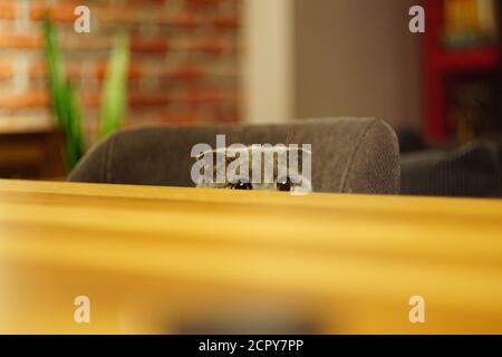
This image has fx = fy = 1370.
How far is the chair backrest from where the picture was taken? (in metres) Roughly 1.7 m from the viewpoint.
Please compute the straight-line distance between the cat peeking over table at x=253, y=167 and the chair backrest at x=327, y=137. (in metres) 0.2 m
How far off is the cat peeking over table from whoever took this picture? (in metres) Looks like 1.5 m.
